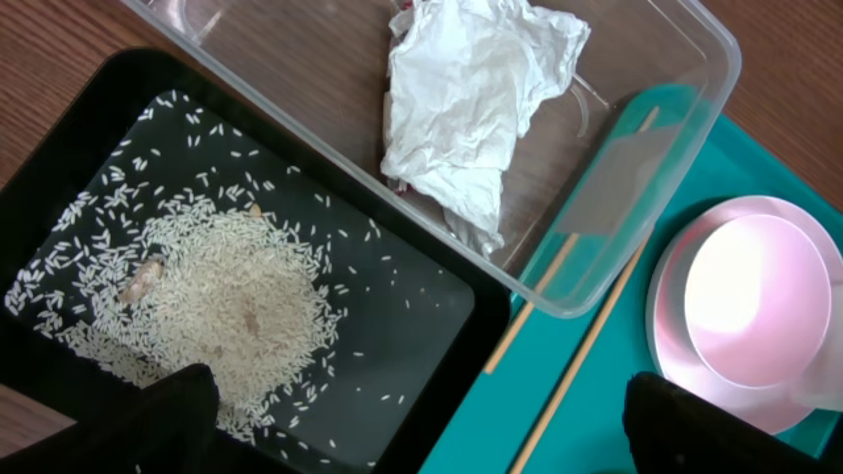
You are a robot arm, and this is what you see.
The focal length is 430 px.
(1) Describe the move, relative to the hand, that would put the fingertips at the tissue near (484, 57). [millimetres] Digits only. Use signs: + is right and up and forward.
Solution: (+36, +57, +207)
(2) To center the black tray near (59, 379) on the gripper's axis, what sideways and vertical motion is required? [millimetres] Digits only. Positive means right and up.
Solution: (-206, -105)
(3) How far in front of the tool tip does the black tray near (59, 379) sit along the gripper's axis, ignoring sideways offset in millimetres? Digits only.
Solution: 108
